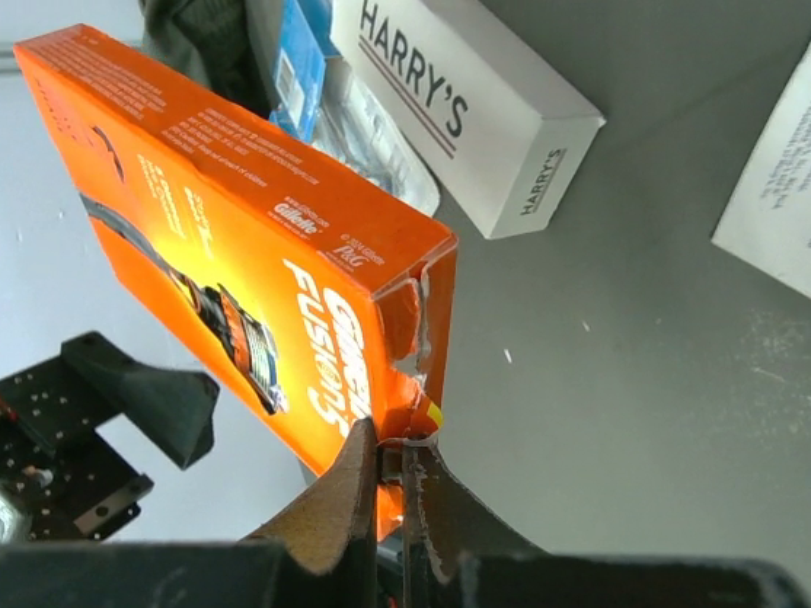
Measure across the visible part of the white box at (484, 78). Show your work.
True span ~ 6.4 cm
Endpoints: (408, 139), (526, 46)
Span in the image = sqrt((526 - 408)**2 + (139 - 46)**2) = 150 px
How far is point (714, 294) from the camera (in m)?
0.191
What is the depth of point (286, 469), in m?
0.869
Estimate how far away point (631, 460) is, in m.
0.245
